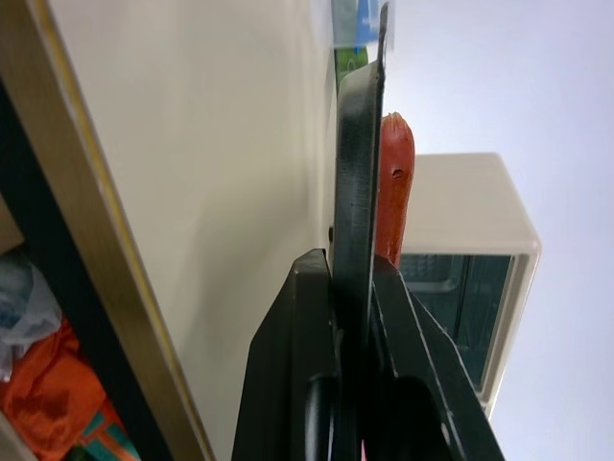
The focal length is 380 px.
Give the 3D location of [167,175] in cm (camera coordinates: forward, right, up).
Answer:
(9.6, -3.5, 1.5)

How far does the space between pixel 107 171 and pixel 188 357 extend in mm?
59

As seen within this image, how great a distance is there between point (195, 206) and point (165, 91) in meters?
0.031

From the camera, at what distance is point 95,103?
0.245ft

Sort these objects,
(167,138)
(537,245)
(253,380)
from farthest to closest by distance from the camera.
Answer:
(537,245) > (167,138) > (253,380)

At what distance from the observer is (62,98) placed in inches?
2.83

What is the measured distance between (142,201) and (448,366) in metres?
0.073

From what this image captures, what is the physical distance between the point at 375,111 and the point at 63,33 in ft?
0.192

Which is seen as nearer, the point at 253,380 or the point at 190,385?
the point at 253,380

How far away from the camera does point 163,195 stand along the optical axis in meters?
0.095

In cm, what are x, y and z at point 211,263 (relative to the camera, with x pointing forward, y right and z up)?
(11.8, -2.9, -1.0)

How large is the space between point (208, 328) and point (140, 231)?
0.142ft

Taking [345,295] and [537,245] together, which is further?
[537,245]

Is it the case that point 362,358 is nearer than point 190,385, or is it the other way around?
point 362,358

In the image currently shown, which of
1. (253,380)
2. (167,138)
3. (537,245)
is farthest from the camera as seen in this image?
(537,245)

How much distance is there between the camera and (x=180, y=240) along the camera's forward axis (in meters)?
0.103

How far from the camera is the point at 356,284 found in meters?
0.065

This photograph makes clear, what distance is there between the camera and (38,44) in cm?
6.8

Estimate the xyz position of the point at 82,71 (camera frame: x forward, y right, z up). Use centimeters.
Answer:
(7.2, -4.2, 3.1)

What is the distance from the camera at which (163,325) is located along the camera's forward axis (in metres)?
0.099

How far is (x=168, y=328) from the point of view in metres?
0.100

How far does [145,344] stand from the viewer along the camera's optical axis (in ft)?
0.330
